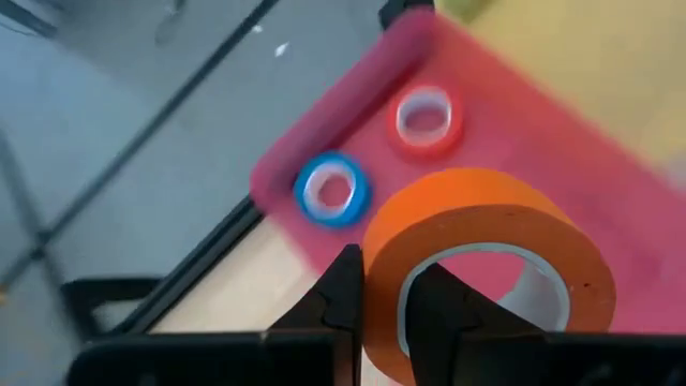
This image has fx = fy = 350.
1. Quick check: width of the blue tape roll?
About 6.4 centimetres across.
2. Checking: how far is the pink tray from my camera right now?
Its depth is about 26.3 centimetres.
